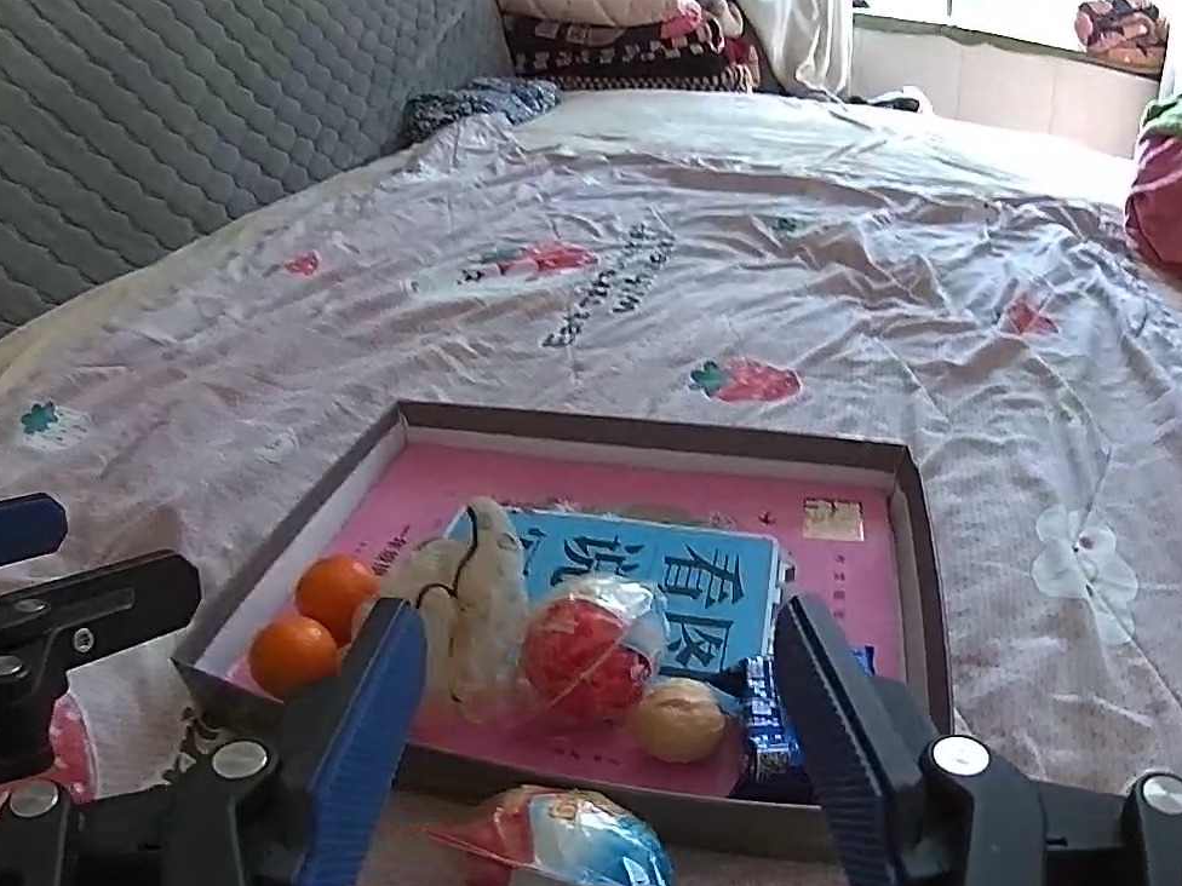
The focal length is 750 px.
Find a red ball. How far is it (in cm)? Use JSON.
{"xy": [575, 662], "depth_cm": 24.7}
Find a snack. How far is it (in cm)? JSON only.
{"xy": [575, 875], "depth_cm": 17.3}
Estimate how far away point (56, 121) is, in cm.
63.6
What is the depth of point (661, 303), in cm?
60.5
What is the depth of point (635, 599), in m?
0.267
